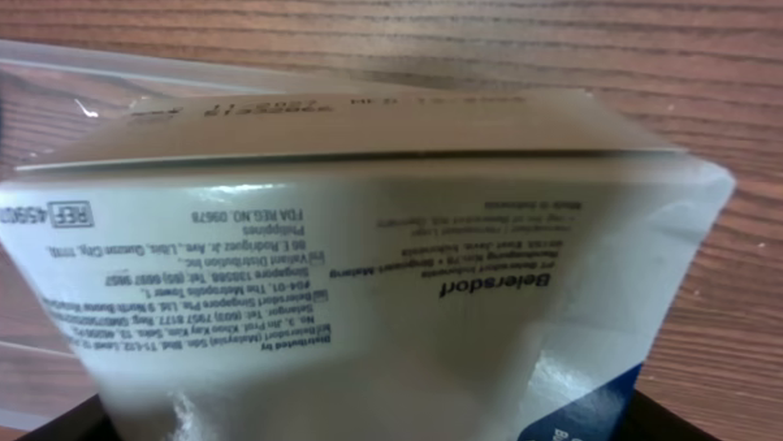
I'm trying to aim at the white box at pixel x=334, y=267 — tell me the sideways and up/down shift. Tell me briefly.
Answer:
Approximately 0.3cm to the left and 4.4cm up.
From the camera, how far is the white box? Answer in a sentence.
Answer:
The depth is 4.9cm.
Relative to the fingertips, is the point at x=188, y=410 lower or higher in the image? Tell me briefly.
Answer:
In the image, the point at x=188, y=410 appears lower than the fingertips.
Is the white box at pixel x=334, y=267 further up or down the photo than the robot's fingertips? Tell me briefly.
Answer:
In the photo, the white box at pixel x=334, y=267 appears further up.
